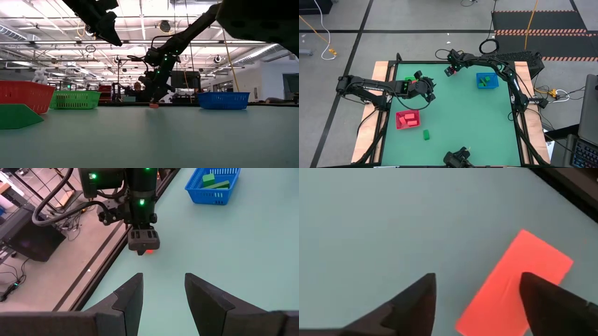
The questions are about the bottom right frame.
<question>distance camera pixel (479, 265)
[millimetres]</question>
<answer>120 millimetres</answer>
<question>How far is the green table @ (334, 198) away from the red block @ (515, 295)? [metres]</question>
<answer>0.113 metres</answer>
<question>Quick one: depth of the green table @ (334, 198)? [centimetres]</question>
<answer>13.4 centimetres</answer>
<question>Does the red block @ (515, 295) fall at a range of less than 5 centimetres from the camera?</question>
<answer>no</answer>
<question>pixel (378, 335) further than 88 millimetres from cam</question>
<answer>no</answer>
